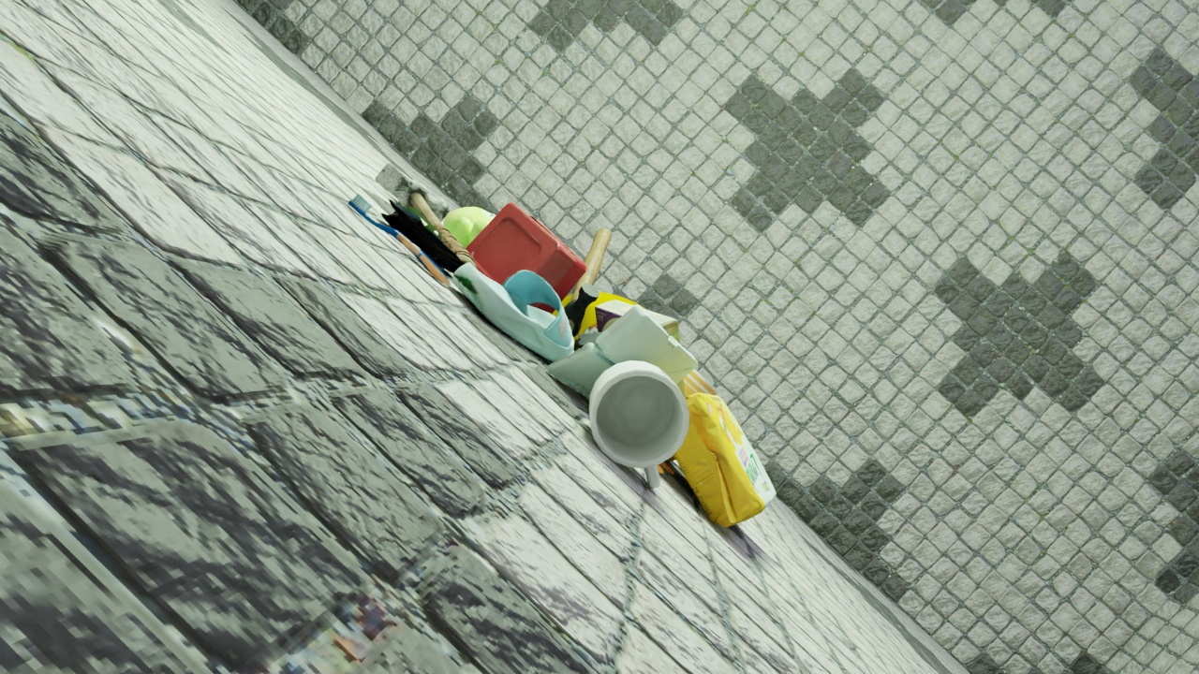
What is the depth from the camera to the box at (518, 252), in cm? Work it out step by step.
Edges: (486, 225), (565, 296)
Physical size parallel to the image plane ≈ 15.0 cm
Size in the image = √((565 − 486)² + (296 − 225)²) = 106 px
Focal length ≈ 860 px
Depth = focal length × physical size ÷ size in the image = 860 × 15.0 ÷ 106 = 121.7 cm
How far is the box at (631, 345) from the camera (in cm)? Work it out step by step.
Edges: (574, 390), (663, 327)
Physical size parallel to the image plane ≈ 13.2 cm
Size in the image = √((663 − 574)² + (390 − 327)²) = 109 px
Depth = focal length × physical size ÷ size in the image = 860 × 13.2 ÷ 109 = 104.1 cm
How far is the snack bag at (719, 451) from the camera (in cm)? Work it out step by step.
Edges: (686, 396), (755, 515)
Physical size parallel to the image plane ≈ 17.2 cm
Size in the image = √((755 − 686)² + (515 − 396)²) = 138 px
Depth = focal length × physical size ÷ size in the image = 860 × 17.2 ÷ 138 = 107.2 cm
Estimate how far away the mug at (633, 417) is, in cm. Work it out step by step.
Edges: (594, 383), (682, 445)
Physical size parallel to the image plane ≈ 10.4 cm
Size in the image = √((682 − 594)² + (445 − 383)²) = 108 px
Depth = focal length × physical size ÷ size in the image = 860 × 10.4 ÷ 108 = 82.8 cm
